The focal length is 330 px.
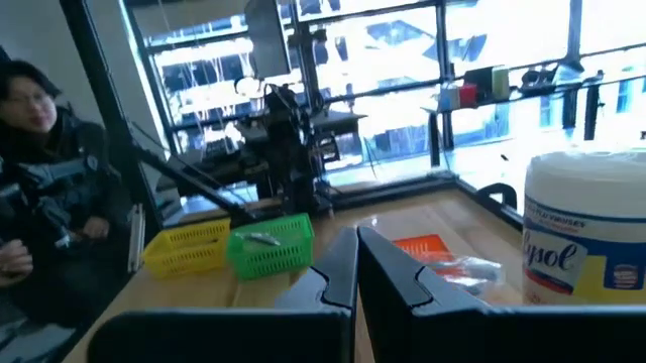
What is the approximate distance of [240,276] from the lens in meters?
0.565

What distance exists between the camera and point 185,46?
3.298 m

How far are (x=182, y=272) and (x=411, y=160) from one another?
327.1 cm

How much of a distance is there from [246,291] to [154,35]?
3643 mm

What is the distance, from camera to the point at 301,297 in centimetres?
6.0

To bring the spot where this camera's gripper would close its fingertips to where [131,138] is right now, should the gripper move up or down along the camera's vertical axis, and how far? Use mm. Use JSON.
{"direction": "up", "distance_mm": 109}

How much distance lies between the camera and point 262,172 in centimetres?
63.4

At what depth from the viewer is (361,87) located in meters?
3.592

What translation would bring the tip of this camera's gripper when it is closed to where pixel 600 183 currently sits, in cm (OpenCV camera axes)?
(18.3, -1.7, 12.2)

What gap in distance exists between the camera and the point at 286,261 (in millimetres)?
570

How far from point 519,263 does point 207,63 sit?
11.568 ft

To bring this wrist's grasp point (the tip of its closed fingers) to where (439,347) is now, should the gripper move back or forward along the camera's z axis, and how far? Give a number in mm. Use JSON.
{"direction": "back", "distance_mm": 63}

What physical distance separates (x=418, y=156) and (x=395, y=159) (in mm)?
273

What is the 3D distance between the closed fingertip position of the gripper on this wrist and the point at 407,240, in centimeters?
41.1

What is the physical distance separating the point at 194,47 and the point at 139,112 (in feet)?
2.786

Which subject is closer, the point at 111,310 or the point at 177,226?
the point at 111,310

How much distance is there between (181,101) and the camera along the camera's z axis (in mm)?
3422

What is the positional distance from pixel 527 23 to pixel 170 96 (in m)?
3.938

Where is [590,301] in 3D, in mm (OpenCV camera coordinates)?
(209, 96, 257)

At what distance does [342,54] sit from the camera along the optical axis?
3.504 metres

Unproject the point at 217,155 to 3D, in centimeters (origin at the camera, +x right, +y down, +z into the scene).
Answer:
(-41.3, -9.6, 121.0)

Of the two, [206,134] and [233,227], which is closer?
[233,227]

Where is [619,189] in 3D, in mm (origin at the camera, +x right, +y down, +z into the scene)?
(202, 5, 225)

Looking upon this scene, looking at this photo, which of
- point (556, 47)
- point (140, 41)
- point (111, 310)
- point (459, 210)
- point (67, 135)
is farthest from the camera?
point (556, 47)

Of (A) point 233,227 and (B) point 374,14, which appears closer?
(A) point 233,227

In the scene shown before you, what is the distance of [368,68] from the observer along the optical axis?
11.656 ft

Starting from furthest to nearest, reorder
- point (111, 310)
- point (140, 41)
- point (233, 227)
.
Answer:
1. point (140, 41)
2. point (233, 227)
3. point (111, 310)
